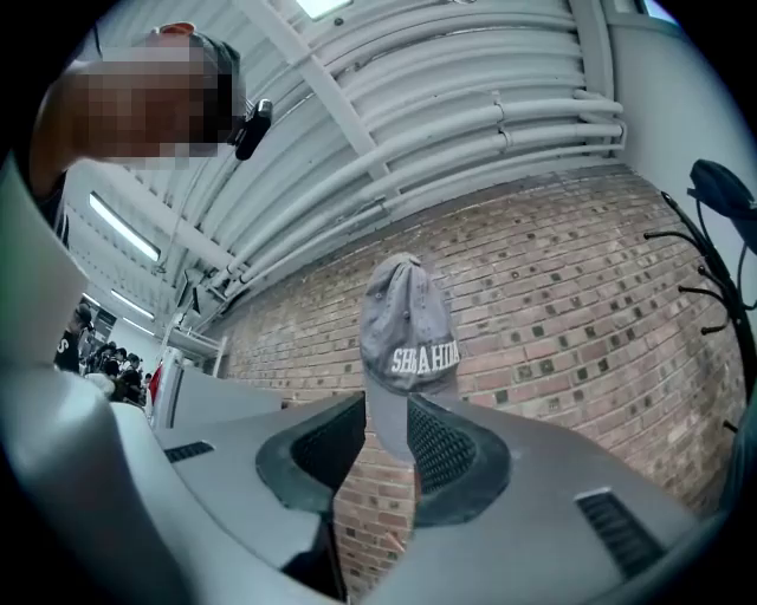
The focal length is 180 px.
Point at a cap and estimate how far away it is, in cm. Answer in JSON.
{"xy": [408, 345], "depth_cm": 19.1}
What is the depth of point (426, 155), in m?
1.045
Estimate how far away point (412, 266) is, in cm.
22.4
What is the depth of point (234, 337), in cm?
162.4
